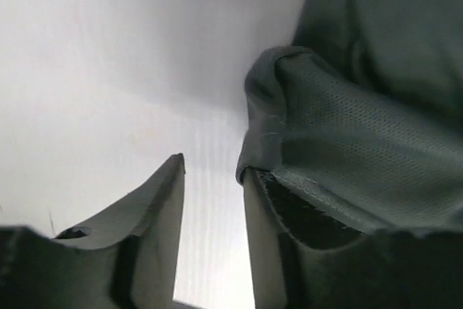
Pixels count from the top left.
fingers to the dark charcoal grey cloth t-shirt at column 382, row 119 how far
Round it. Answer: 7 centimetres in a straight line.
